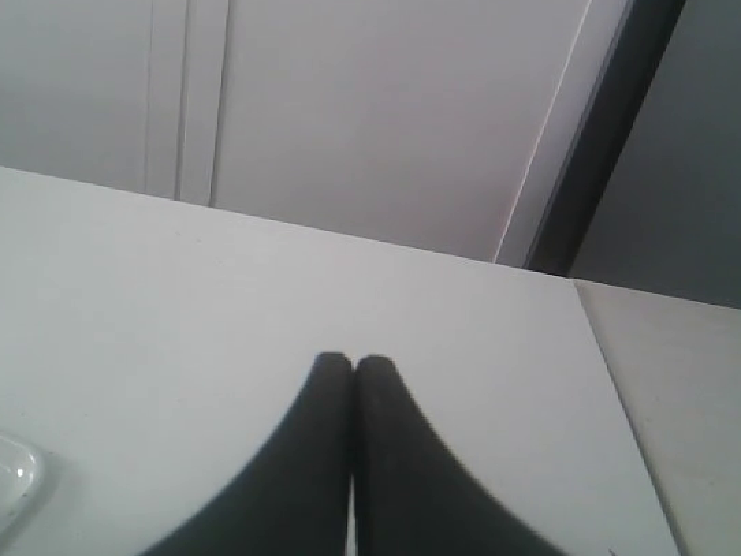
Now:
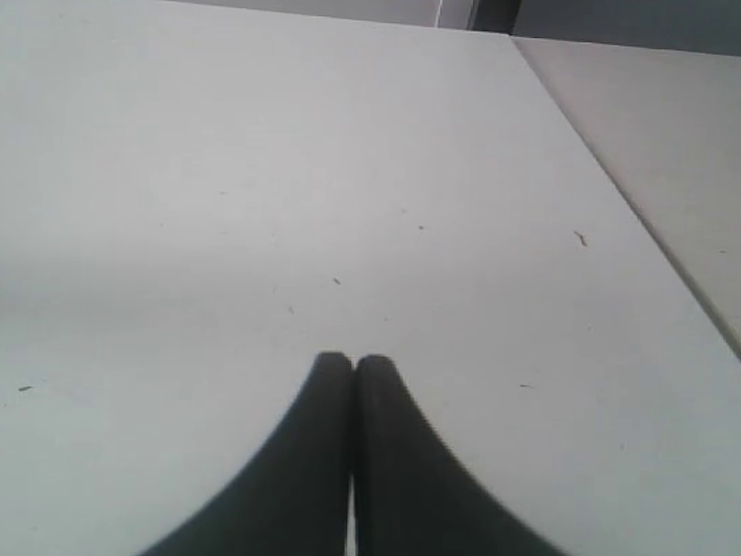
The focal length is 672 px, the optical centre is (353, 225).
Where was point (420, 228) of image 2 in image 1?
hidden
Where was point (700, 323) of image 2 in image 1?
out of view
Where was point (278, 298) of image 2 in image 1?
out of view
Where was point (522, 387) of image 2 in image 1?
out of view
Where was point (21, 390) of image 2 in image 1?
out of view
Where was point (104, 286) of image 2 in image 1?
out of view
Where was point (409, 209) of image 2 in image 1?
hidden
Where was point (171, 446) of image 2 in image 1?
out of view
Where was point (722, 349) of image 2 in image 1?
out of view
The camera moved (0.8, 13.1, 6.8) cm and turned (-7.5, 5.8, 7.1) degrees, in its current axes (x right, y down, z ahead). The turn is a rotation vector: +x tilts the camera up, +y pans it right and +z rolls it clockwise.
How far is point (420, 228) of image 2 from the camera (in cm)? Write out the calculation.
In image 1: hidden, so can't triangulate
Depth ≈ 42.6 cm
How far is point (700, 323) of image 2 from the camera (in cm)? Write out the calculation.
In image 1: out of view, so can't triangulate
Depth ≈ 38.7 cm
